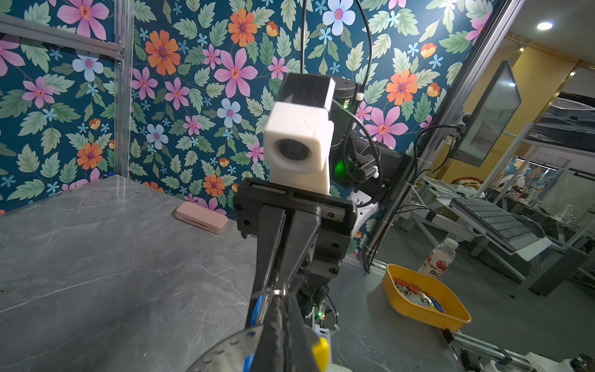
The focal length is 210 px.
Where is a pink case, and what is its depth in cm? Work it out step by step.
Pixel: (195, 214)
Endpoints: (177, 208), (224, 226)
Size in the image = √((224 − 177)² + (226 − 208)²) = 50 px
Actual size ≈ 16.6 cm
Depth = focal length × actual size ÷ size in the image = 210 × 16.6 ÷ 50 = 69.7 cm
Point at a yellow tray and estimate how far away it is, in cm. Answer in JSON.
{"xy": [455, 316], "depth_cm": 65.4}
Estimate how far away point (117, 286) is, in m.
0.448
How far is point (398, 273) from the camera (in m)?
0.743
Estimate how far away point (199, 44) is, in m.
0.653
